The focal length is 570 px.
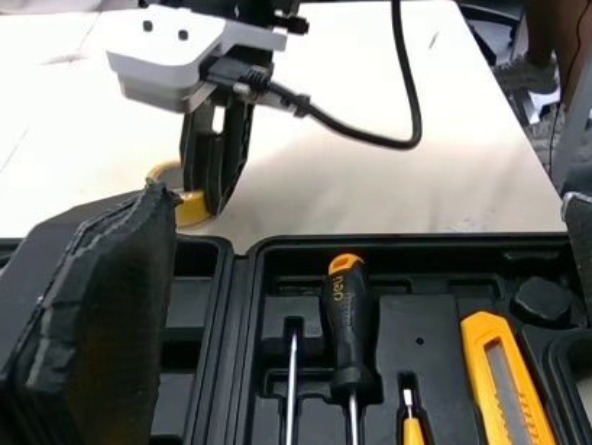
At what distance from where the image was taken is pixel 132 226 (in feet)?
0.252

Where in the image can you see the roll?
(164, 176)

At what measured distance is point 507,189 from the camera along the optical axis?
413 mm

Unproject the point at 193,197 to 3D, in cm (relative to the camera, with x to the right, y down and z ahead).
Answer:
(-6.6, -1.6, 37.2)

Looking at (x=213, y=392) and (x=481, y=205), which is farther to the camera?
(x=481, y=205)

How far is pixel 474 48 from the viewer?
0.631 metres

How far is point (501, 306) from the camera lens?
0.962 feet

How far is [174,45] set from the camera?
27.6 cm

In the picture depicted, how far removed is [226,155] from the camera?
36.4 centimetres

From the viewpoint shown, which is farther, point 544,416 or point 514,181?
point 514,181

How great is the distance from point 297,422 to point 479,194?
23.9 cm

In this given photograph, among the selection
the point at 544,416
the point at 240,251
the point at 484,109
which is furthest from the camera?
the point at 484,109

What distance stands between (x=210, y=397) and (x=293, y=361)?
0.135 ft

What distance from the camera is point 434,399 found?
0.249 metres

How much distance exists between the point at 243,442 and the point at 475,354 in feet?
0.383

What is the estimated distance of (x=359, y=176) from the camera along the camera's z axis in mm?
441

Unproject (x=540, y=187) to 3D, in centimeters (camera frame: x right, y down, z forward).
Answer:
(18.1, -2.6, 41.2)

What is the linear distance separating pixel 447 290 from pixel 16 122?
45.2 cm
